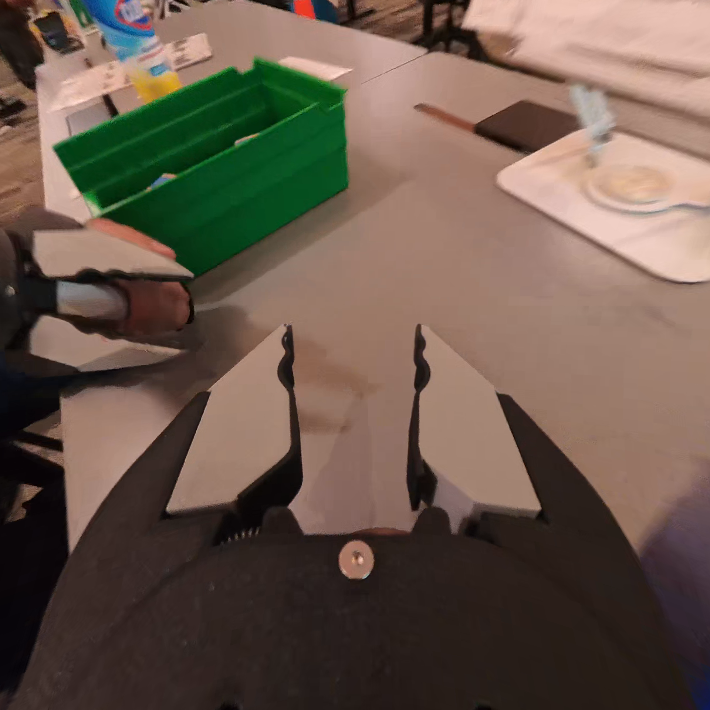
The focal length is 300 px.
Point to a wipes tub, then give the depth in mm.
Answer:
[134, 34], 507 mm

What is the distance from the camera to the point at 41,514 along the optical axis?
35.2cm

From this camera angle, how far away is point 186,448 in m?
0.073

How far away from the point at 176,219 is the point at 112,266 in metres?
0.165

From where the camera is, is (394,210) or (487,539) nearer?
(487,539)

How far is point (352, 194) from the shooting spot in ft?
1.261

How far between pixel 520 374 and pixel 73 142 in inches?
21.39

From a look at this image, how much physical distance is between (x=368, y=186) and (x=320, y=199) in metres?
0.067

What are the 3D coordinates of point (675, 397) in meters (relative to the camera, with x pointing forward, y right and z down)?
(0.206, 0.221, 0.029)

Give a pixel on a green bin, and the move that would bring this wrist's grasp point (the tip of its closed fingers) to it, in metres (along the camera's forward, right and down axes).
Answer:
(230, 199), offset (0.153, -0.127, -0.145)

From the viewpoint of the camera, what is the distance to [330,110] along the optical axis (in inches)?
12.07

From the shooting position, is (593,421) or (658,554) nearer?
(658,554)

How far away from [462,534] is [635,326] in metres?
0.269

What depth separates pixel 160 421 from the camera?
0.839 ft

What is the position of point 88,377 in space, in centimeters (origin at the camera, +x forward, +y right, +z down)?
(29.3, -26.2, 2.2)

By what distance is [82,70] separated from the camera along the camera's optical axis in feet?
3.014

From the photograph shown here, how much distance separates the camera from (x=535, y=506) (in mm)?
62

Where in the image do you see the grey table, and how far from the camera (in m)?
(442, 307), 0.274 m

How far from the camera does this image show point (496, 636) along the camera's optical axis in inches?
1.65

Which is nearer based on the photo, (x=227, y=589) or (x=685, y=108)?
(x=227, y=589)

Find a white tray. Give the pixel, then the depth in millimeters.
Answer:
[615, 215], 295 millimeters
